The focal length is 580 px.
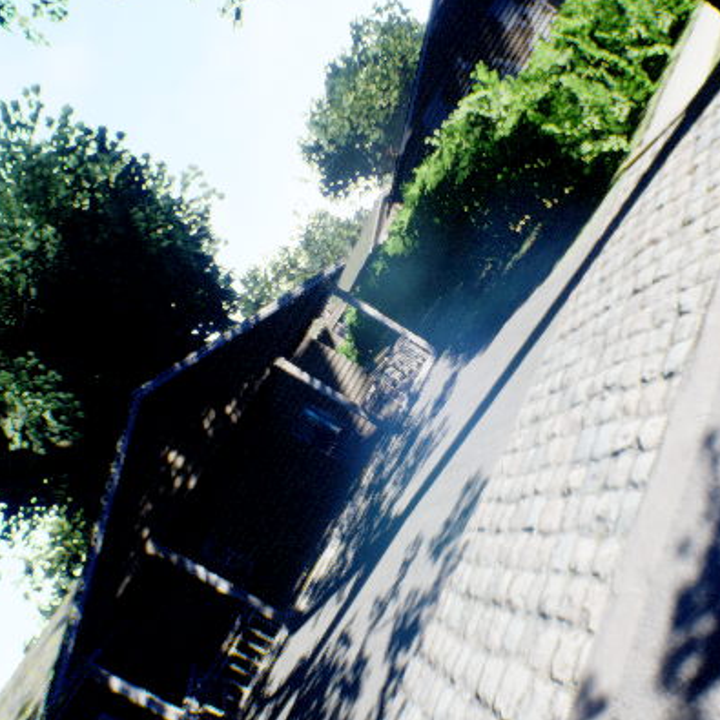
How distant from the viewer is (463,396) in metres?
10.9

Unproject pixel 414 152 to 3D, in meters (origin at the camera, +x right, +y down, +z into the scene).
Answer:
(2.59, -9.62, 26.20)

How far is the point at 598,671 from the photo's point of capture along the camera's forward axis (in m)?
3.72

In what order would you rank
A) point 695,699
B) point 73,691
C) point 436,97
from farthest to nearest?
point 436,97 > point 73,691 > point 695,699

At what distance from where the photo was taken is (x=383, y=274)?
23.1m

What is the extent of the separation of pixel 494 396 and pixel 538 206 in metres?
3.79

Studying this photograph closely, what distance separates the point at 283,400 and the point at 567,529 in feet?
51.0

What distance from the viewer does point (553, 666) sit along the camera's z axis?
416 centimetres

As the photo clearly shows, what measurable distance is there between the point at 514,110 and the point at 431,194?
3.39 m

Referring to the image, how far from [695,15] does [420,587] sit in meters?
11.2

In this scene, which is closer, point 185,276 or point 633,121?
point 633,121

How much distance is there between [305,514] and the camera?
753 inches

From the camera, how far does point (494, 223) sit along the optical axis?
1170cm

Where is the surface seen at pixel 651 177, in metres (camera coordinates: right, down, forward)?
(4.10, -2.56, 7.73)

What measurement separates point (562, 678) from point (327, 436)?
26160 mm

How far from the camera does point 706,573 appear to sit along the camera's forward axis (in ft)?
10.8

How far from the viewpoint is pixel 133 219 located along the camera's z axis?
74.9 feet

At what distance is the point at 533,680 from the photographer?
4.28 metres

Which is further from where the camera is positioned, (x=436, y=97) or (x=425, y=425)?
(x=436, y=97)

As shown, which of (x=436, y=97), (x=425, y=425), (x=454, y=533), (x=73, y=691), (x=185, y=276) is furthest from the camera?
(x=185, y=276)

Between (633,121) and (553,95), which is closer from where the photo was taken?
(553,95)

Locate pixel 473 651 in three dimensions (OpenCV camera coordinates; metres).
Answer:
(1.03, 2.57, 5.27)

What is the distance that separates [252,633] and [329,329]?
3749cm
